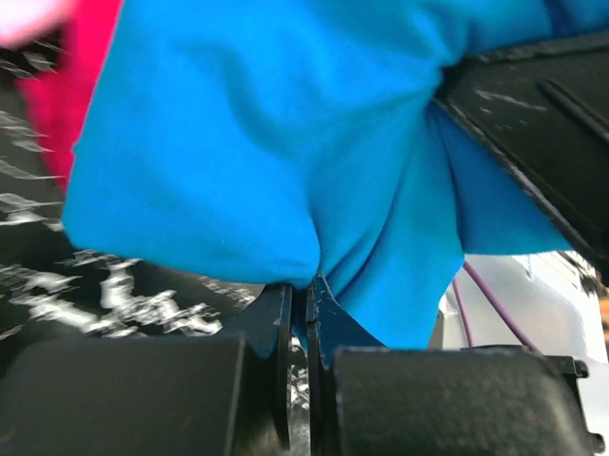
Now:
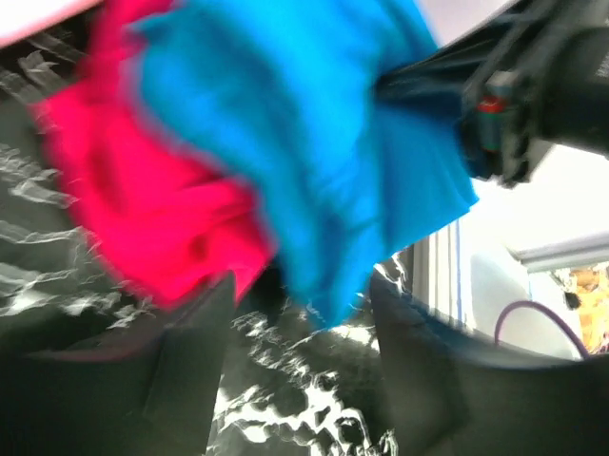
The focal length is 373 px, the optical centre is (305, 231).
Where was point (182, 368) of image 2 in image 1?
on the gripper
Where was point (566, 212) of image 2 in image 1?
hidden
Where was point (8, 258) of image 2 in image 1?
[19, 187]
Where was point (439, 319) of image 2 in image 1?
on the gripper
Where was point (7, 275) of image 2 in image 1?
[18, 198]
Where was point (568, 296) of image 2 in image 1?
[581, 282]
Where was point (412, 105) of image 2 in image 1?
moved
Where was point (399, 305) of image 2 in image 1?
on the gripper
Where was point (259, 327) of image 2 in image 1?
hidden
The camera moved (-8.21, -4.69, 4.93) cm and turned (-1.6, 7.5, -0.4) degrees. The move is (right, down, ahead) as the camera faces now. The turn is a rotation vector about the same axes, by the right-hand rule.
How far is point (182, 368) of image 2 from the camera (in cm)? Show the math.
In image 1: it moves with the camera, so can't triangulate
Depth ≈ 8.1 cm
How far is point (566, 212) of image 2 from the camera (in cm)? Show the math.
In image 1: hidden, so can't triangulate
Depth ≈ 49.0 cm
